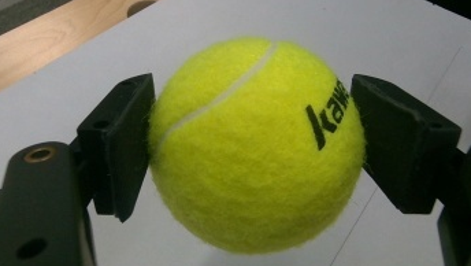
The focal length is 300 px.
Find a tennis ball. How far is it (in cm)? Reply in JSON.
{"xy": [255, 136], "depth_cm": 7.8}
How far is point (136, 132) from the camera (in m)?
0.090
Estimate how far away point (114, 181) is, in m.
0.079
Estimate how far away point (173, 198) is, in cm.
9.1
